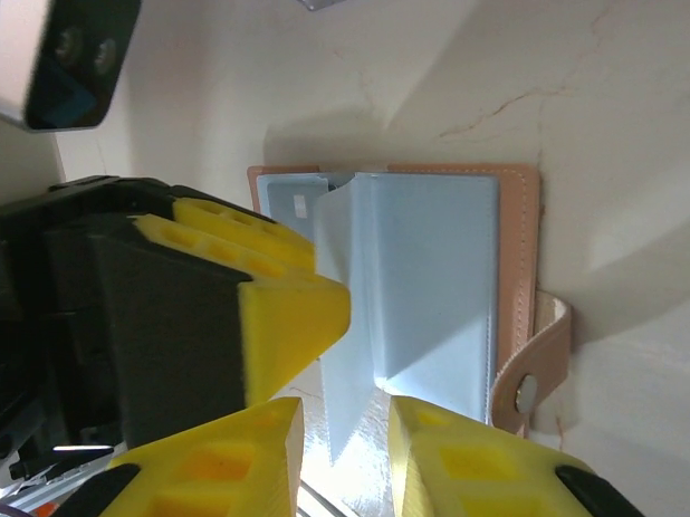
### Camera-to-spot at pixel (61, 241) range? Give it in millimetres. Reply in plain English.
The camera is separated from the spot at pixel (61, 241) by 100 mm.

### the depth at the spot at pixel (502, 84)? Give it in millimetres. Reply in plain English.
The depth of the spot at pixel (502, 84) is 133 mm.

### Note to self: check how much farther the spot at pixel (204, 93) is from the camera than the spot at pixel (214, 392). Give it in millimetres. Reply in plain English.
From the camera, the spot at pixel (204, 93) is more distant than the spot at pixel (214, 392) by 159 mm.

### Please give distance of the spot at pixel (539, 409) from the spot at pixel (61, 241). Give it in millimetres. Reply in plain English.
The estimated distance from the spot at pixel (61, 241) to the spot at pixel (539, 409) is 153 mm.

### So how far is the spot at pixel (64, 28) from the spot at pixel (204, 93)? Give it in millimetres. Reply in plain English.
The estimated distance from the spot at pixel (204, 93) to the spot at pixel (64, 28) is 173 mm.

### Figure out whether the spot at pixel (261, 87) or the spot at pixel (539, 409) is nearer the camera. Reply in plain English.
Depth-wise, of the spot at pixel (539, 409) and the spot at pixel (261, 87), the nearer is the spot at pixel (539, 409).

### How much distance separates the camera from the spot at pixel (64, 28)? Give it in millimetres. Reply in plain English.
The range from the camera to the spot at pixel (64, 28) is 102 mm.

